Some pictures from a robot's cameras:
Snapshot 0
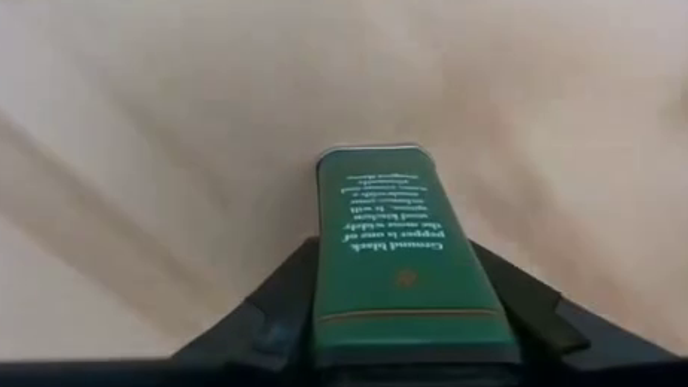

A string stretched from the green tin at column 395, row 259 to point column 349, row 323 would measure 1.8 cm.
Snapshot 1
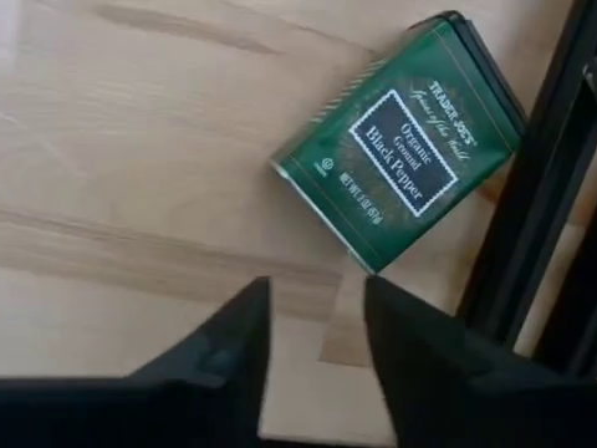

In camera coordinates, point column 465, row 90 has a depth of 14.6 cm.
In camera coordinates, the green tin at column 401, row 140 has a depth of 14.8 cm.
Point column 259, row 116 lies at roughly 17.7 cm from the camera.
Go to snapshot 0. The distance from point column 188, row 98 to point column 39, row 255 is 7.7 cm.
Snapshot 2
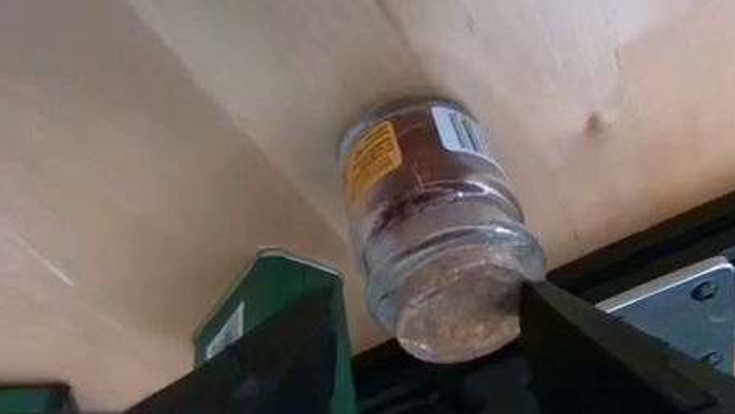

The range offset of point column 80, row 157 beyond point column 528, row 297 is 3.4 cm.
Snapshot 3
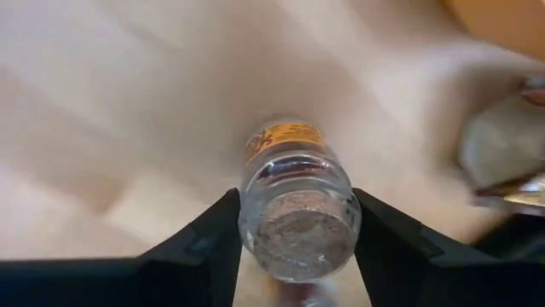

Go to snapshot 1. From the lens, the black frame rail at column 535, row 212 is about 17.6 cm away.
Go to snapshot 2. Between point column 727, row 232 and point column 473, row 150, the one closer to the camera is point column 473, row 150.
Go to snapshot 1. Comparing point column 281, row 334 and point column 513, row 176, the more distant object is point column 281, row 334.
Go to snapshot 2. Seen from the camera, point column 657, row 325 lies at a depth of 18.4 cm.
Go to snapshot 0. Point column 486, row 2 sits 13.1 cm from the camera.
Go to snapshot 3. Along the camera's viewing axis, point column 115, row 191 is 16.3 cm out.
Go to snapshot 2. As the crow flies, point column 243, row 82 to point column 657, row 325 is 16.2 cm.
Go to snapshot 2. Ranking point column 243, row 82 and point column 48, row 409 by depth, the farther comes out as point column 48, row 409.
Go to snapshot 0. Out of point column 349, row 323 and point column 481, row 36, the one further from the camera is point column 481, row 36.
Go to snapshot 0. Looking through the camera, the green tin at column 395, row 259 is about 8.1 cm away.
